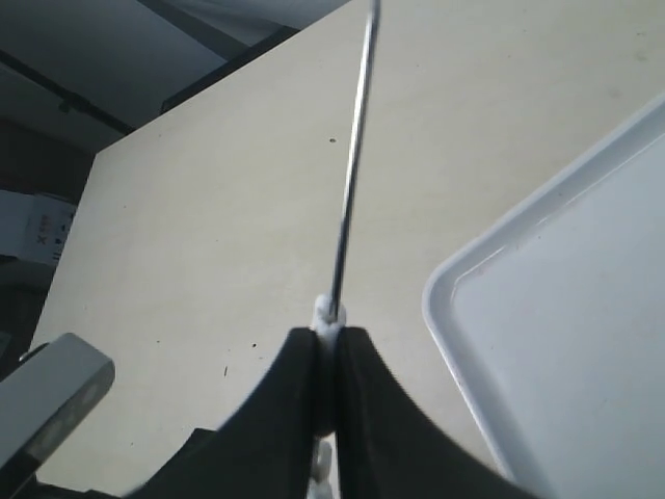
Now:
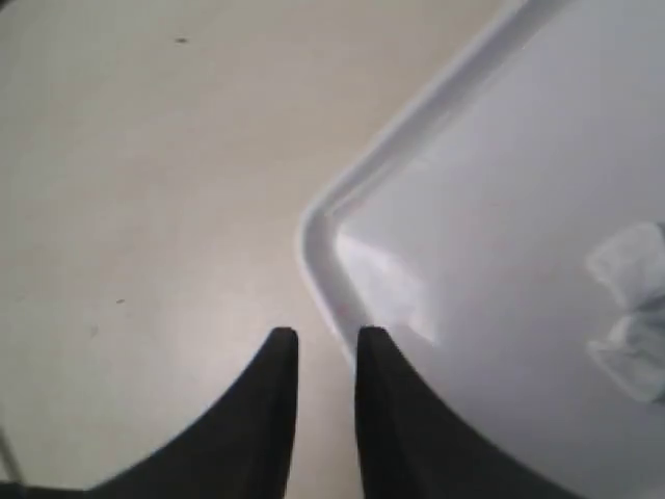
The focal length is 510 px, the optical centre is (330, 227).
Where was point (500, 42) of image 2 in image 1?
[603, 156]
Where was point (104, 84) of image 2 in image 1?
[255, 170]
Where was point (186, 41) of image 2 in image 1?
[335, 141]
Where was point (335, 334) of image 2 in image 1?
[455, 375]
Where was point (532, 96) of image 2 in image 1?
[631, 198]
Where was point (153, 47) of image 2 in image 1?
[301, 144]
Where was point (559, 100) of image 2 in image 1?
[653, 202]
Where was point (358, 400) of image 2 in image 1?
on the gripper
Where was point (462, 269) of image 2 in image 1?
[570, 331]
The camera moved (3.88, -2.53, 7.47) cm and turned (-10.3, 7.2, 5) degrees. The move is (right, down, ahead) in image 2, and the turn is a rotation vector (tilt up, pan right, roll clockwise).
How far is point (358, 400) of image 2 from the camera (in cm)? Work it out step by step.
Same point in image 1: it moves with the camera, so can't triangulate
Estimated depth ≈ 11.0 cm
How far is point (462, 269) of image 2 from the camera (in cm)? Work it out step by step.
Same point in image 1: (570, 331)
Lens distortion: small
Without the rotation = (570, 331) rotated by (10.3, -7.2, -5) degrees = (496, 218)
Disparity in y = 218 − 269 = -51 px
Pixels from centre = 218 − 227 = -9 px
Depth = (focal length × move down − pixels from centre × move ahead) ÷ disparity = (510 × (-2.53) − (-9) × 7.47) ÷ (-51) = (-1290.3 − (-67.23)) ÷ (-51) = -1223.07 ÷ (-51) = 24.0 cm
